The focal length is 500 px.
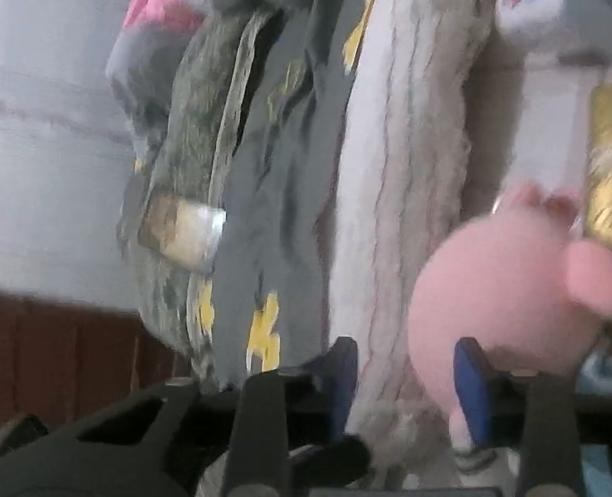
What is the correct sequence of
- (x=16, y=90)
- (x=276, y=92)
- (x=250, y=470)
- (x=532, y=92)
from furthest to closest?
(x=16, y=90) > (x=276, y=92) > (x=532, y=92) > (x=250, y=470)

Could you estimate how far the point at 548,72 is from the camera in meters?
0.26

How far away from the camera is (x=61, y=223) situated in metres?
2.66

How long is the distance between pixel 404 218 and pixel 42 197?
282.8cm

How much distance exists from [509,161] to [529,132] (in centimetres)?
2.1

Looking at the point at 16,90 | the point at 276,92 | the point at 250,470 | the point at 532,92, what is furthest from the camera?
the point at 16,90

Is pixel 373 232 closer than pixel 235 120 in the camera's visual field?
Yes

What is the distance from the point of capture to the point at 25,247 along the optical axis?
258.3 centimetres

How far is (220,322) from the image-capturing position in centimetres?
51.9

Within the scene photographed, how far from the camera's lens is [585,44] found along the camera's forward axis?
7.91 inches

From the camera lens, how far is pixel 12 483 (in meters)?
0.06

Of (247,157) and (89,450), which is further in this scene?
(247,157)

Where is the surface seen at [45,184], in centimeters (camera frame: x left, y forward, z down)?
(151.7, 261.0, -35.1)

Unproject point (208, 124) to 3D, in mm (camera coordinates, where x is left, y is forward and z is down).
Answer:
(127, 622, -156)

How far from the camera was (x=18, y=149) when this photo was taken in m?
2.52

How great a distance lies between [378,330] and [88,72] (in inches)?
114.14

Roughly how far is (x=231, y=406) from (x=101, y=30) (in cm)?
310.5

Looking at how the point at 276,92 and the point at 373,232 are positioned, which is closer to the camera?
the point at 373,232

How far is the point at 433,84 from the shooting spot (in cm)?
28.1

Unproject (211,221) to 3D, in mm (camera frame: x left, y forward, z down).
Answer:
(113, 592, -32)

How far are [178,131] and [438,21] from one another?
45.6cm

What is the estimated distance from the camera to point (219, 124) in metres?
0.62

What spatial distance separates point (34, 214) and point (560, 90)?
2.91 m
